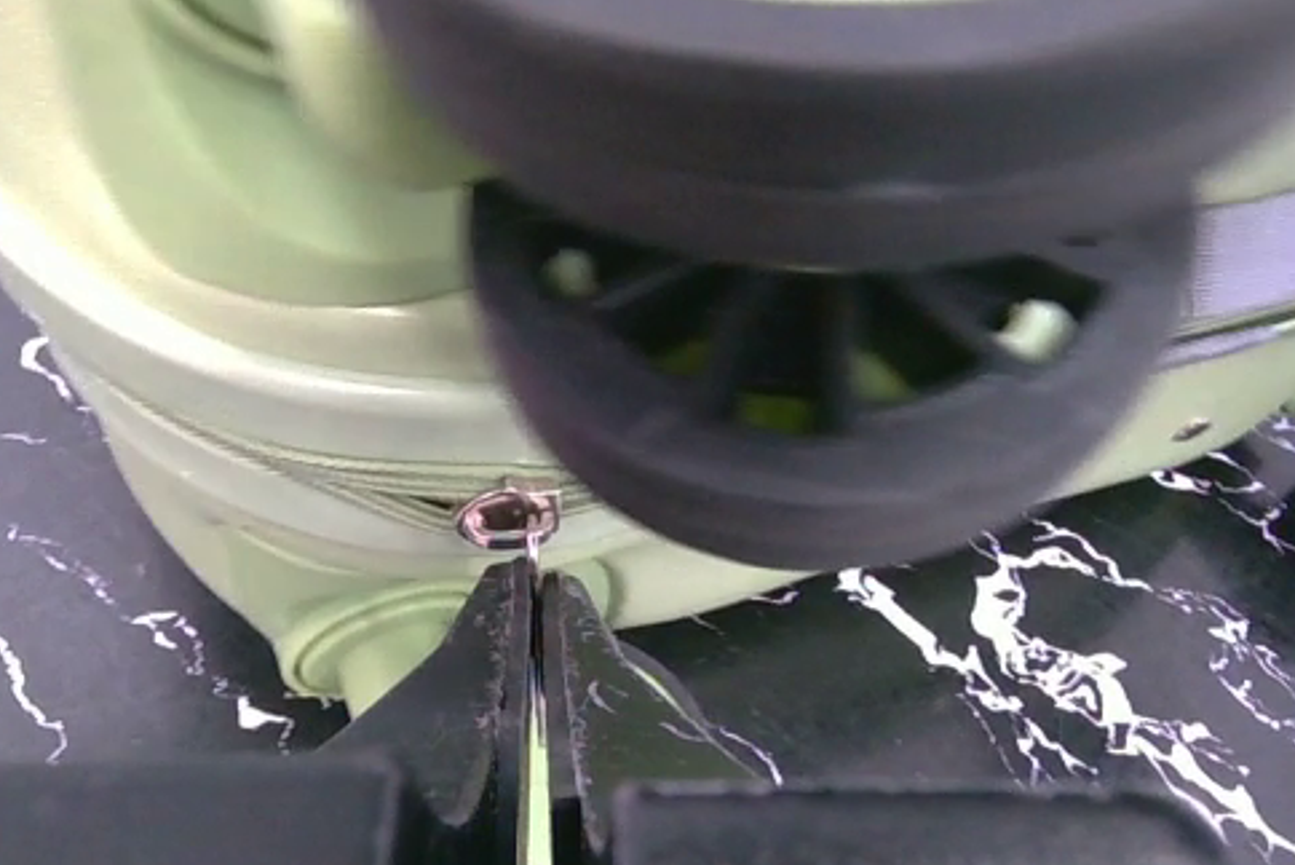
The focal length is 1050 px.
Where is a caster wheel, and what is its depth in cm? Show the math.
Location: (806, 421)
Endpoints: (501, 371), (1129, 396)
Apparent size = √((1129 - 501)² + (396 - 371)²) = 628 px
Actual size ≈ 4.4 cm
Depth = focal length · actual size / apparent size = 1050 · 4.4 / 628 = 7.4 cm
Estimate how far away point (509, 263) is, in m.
0.080
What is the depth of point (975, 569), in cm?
29.1
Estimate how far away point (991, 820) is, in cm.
3.3
